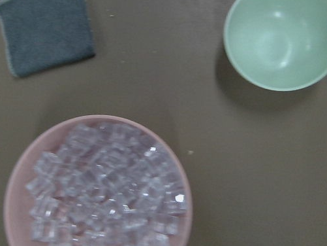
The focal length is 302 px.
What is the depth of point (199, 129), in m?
0.41
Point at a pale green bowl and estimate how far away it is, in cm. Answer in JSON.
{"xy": [284, 35], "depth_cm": 39.7}
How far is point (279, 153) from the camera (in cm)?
39.2
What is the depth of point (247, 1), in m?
0.37
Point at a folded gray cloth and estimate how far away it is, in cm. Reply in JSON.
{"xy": [45, 22], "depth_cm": 43.1}
